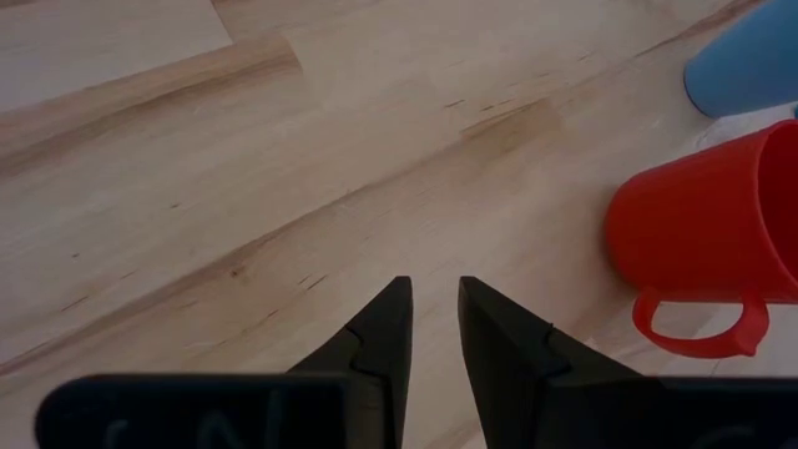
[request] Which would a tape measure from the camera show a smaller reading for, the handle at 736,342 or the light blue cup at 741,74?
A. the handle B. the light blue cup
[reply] A
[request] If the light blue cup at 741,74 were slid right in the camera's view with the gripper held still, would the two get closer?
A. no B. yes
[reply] A
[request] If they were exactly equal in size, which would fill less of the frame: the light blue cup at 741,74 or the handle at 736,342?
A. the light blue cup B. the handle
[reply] A
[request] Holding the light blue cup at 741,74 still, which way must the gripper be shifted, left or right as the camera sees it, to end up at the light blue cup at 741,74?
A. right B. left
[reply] A
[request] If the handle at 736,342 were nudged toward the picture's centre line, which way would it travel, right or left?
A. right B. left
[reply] B
